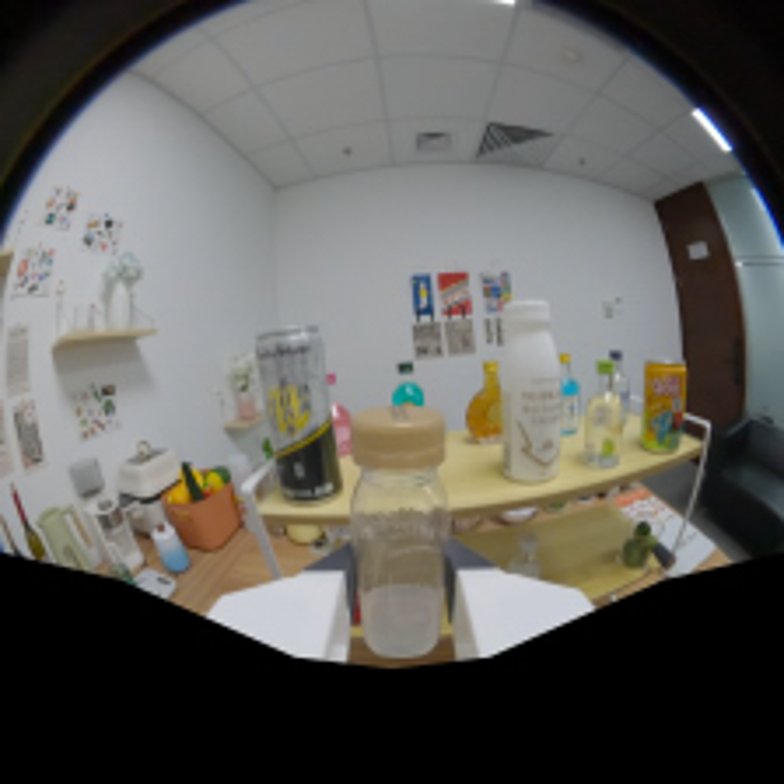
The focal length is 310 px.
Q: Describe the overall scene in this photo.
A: A white-walled room with a tiled ceiling is seen through a wide fisheye lens, with posters and small shelves on the walls. A two-tier rack with pale wooden shelves holds various bottles and cans, and a clear bottle is held between white gripper jaws in the foreground. Kitchen-style items sit on a surface at the left, and a dark door and a black seat are at the right.
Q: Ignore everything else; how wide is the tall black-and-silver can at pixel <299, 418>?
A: Something like 0.050 meters.
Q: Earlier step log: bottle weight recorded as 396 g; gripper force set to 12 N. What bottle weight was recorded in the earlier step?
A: 396 g
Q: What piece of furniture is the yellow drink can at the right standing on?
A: The top shelf of a cart or rack
